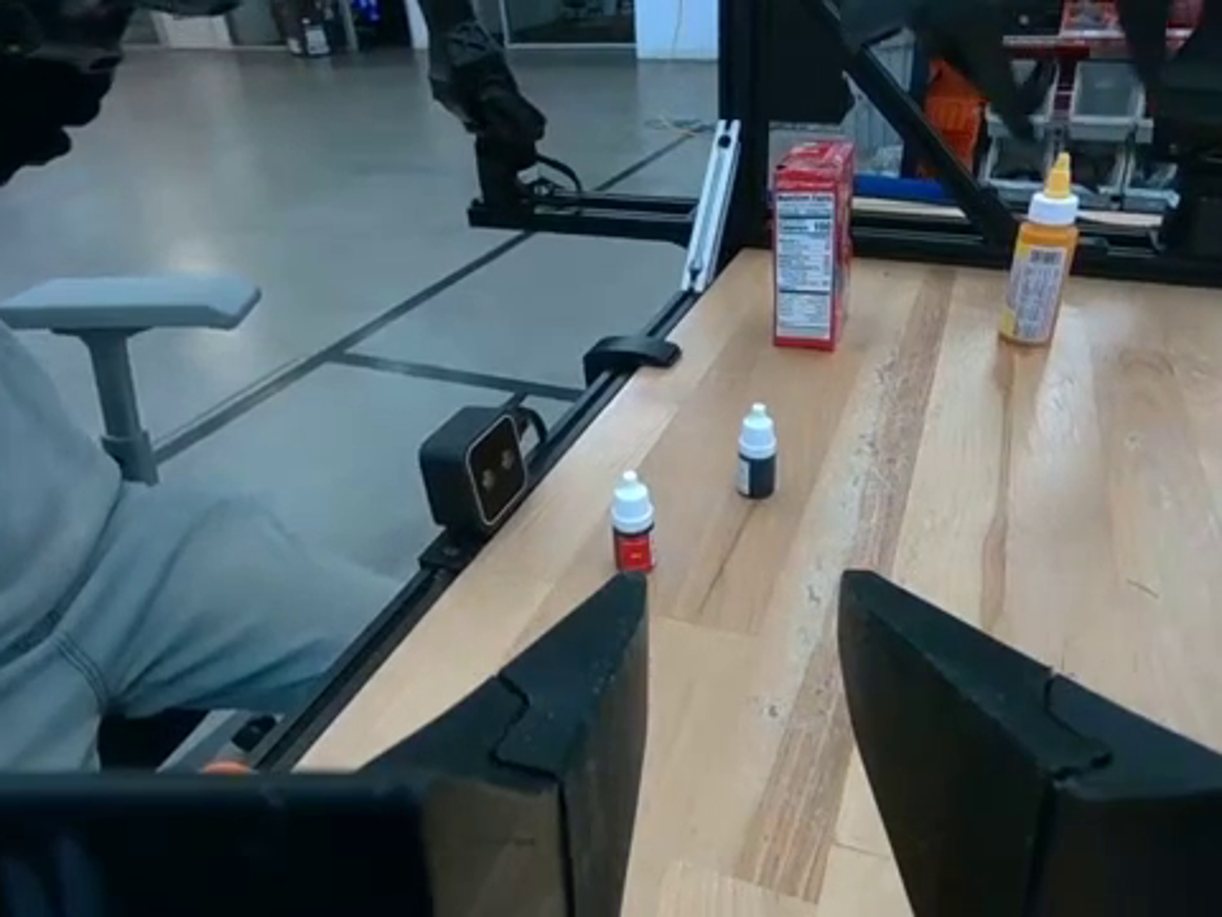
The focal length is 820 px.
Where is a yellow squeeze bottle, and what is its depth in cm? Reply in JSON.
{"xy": [1045, 250], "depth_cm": 51.7}
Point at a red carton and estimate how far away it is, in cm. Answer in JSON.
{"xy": [818, 164], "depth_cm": 50.1}
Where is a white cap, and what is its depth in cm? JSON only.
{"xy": [632, 497], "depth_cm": 35.5}
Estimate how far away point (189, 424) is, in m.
2.21
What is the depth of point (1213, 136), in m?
0.58
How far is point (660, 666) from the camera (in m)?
0.33
